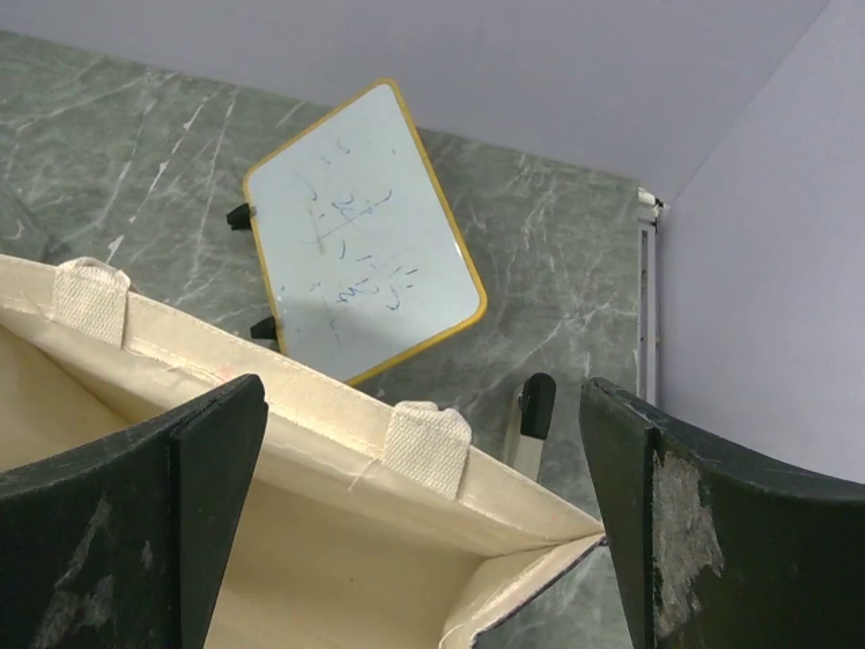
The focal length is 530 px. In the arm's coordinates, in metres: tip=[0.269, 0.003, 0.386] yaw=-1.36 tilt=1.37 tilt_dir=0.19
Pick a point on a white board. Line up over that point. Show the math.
White board: at (368, 267)
Going straight down, the gripper lands at: (408, 462)
Error right in the image ~ -0.034 m
Error up in the image ~ 0.227 m
Image right, in the arm's axes = (cos(yaw), sin(yaw)) = (cos(-1.36), sin(-1.36)) = (0.209, -0.978)
Image up, in the arm's axes = (-sin(yaw), cos(yaw)) = (0.978, 0.209)
Move = error right * image right + error up * image up = -0.034 * (0.209, -0.978) + 0.227 * (0.978, 0.209) = (0.215, 0.081) m
New position = tip + move = (0.269, 0.003) + (0.215, 0.081) = (0.484, 0.084) m
Length of the move = sqrt(0.215**2 + 0.081**2) = 0.230 m
Already lined up (within 0.02 m)? 0.230 >= 0.02, so no
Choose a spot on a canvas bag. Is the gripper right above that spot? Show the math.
Canvas bag: at (353, 560)
Going straight down, the gripper lands at: (408, 462)
Error right in the image ~ -0.030 m
Error up in the image ~ -0.025 m
Image right, in the arm's axes = (cos(yaw), sin(yaw)) = (cos(-1.36), sin(-1.36)) = (0.209, -0.978)
Image up, in the arm's axes = (-sin(yaw), cos(yaw)) = (0.978, 0.209)
Move = error right * image right + error up * image up = -0.030 * (0.209, -0.978) + (-0.025) * (0.978, 0.209) = (-0.031, 0.024) m
New position = tip + move = (0.269, 0.003) + (-0.031, 0.024) = (0.238, 0.027) m
Length of the move = sqrt((-0.031)**2 + 0.024**2) = 0.039 m
Lined up (within 0.02 m)? 0.039 >= 0.02, so no
